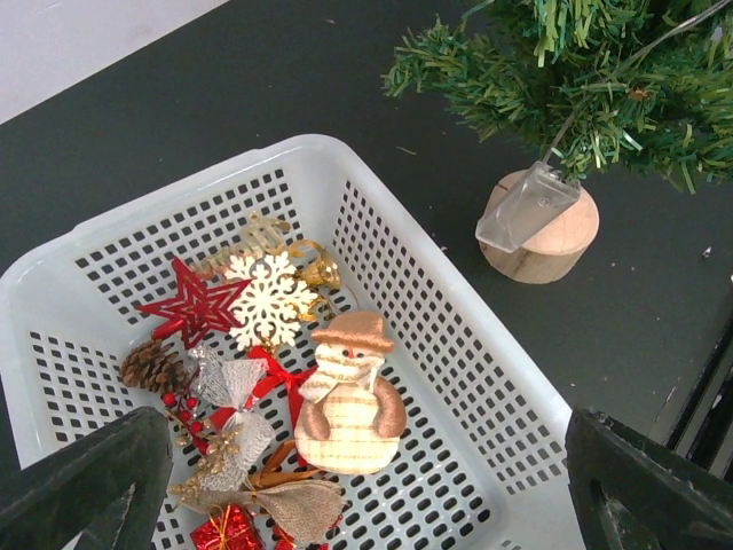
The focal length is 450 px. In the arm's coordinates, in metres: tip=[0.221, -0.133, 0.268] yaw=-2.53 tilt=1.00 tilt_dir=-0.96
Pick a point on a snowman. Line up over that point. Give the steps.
Snowman: at (352, 421)
Going straight down, the gripper lands at: (368, 517)
Error right in the picture ~ -0.014 m
Error up in the picture ~ 0.062 m
Picture right, in the arm's axes = (cos(yaw), sin(yaw)) = (cos(-2.53), sin(-2.53)) = (-0.819, -0.574)
Picture up, in the arm's axes = (-sin(yaw), cos(yaw)) = (0.574, -0.819)
Move = error right * picture right + error up * picture up = -0.014 * (-0.819, -0.574) + 0.062 * (0.574, -0.819) = (0.047, -0.043) m
Target = tip + move = (0.221, -0.133) + (0.047, -0.043) = (0.268, -0.176) m
Length of the move = sqrt(0.047**2 + (-0.043)**2) = 0.064 m
Already lined up (within 0.02 m)? 0.064 >= 0.02, so no
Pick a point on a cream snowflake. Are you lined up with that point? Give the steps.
Cream snowflake: at (270, 303)
Going straight down, the gripper lands at: (368, 517)
Error right in the picture ~ -0.083 m
Error up in the picture ~ 0.155 m
Picture right, in the arm's axes = (cos(yaw), sin(yaw)) = (cos(-2.53), sin(-2.53)) = (-0.819, -0.574)
Picture up, in the arm's axes = (-sin(yaw), cos(yaw)) = (0.574, -0.819)
Move = error right * picture right + error up * picture up = -0.083 * (-0.819, -0.574) + 0.155 * (0.574, -0.819) = (0.157, -0.079) m
Target = tip + move = (0.221, -0.133) + (0.157, -0.079) = (0.378, -0.212) m
Length of the move = sqrt(0.157**2 + (-0.079)**2) = 0.176 m
Lined up (within 0.02 m)? 0.176 >= 0.02, so no
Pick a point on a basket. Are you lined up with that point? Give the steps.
Basket: at (477, 476)
Going straight down, the gripper lands at: (368, 517)
Error right in the picture ~ 0.078 m
Error up in the picture ~ 0.028 m
Picture right, in the arm's axes = (cos(yaw), sin(yaw)) = (cos(-2.53), sin(-2.53)) = (-0.819, -0.574)
Picture up, in the arm's axes = (-sin(yaw), cos(yaw)) = (0.574, -0.819)
Move = error right * picture right + error up * picture up = 0.078 * (-0.819, -0.574) + 0.028 * (0.574, -0.819) = (-0.048, -0.068) m
Target = tip + move = (0.221, -0.133) + (-0.048, -0.068) = (0.173, -0.201) m
Length of the move = sqrt((-0.048)**2 + (-0.068)**2) = 0.083 m
Lined up (within 0.02 m)? 0.083 >= 0.02, so no
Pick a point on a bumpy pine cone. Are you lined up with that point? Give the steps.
Bumpy pine cone: at (154, 369)
Going straight down, the gripper lands at: (368, 517)
Error right in the picture ~ -0.160 m
Error up in the picture ~ 0.092 m
Picture right, in the arm's axes = (cos(yaw), sin(yaw)) = (cos(-2.53), sin(-2.53)) = (-0.819, -0.574)
Picture up, in the arm's axes = (-sin(yaw), cos(yaw)) = (0.574, -0.819)
Move = error right * picture right + error up * picture up = -0.160 * (-0.819, -0.574) + 0.092 * (0.574, -0.819) = (0.184, 0.016) m
Target = tip + move = (0.221, -0.133) + (0.184, 0.016) = (0.405, -0.117) m
Length of the move = sqrt(0.184**2 + 0.016**2) = 0.185 m
Lined up (within 0.02 m)? 0.185 >= 0.02, so no
